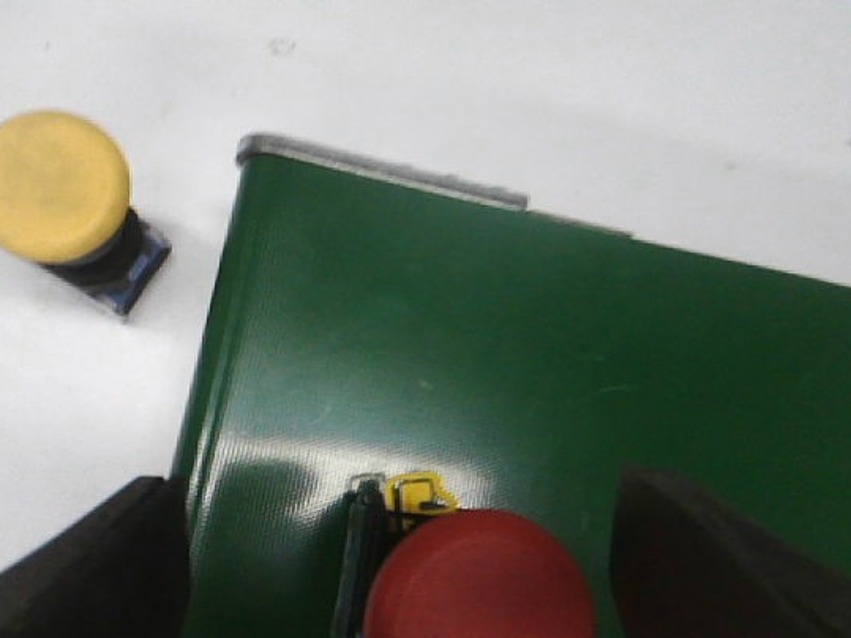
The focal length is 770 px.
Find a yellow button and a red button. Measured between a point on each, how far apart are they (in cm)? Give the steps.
Yellow button: pixel (46, 177), depth ≈ 19.3 cm
Red button: pixel (479, 619), depth ≈ 11.8 cm
Gap across the image ≈ 13.0 cm
Depth gap = 19.3 - 11.8 = 7.5 cm
Distance = √(gap across the image² + depth gap²) = √(13.0² + 7.5²) = 15.0 cm
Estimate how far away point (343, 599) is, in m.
0.172
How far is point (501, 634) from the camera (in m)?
0.118
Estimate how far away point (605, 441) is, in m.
0.211
